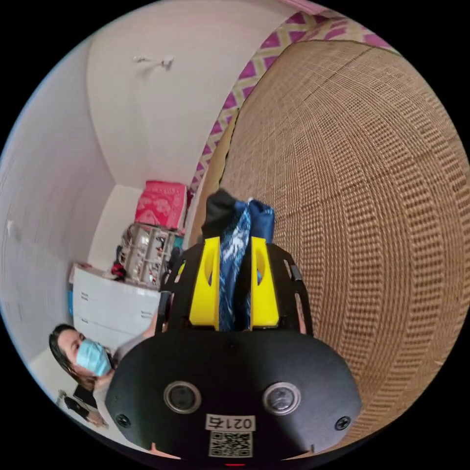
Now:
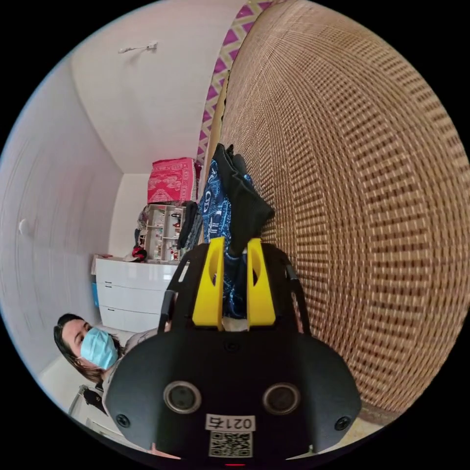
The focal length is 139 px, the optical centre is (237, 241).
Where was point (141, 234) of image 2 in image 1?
[122, 252]
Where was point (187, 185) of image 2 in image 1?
[176, 212]
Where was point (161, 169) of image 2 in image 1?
[154, 189]
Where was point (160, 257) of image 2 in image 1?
[138, 278]
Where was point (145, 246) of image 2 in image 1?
[125, 265]
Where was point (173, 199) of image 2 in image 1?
[160, 224]
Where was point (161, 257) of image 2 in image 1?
[140, 278]
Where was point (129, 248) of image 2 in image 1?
[108, 262]
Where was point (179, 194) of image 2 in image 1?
[167, 219]
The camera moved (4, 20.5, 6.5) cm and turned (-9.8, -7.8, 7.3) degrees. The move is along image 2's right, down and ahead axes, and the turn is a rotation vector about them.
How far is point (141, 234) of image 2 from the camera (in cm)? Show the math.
Match in image 1: (122, 252)
Lens distortion: too large to triangulate
Depth by eye ≈ 241.1 cm
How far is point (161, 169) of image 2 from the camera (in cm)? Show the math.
Match in image 1: (154, 189)
Lens distortion: too large to triangulate
Depth by eye ≈ 235.7 cm
